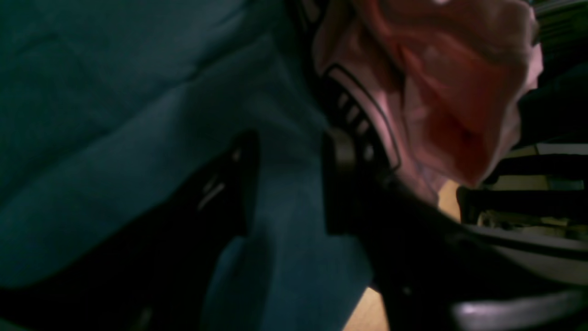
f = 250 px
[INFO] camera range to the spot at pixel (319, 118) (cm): 15
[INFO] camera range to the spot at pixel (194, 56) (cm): 12
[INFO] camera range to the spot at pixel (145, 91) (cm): 11
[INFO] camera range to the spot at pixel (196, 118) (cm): 12
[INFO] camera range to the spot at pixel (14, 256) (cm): 9
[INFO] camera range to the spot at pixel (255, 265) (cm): 13
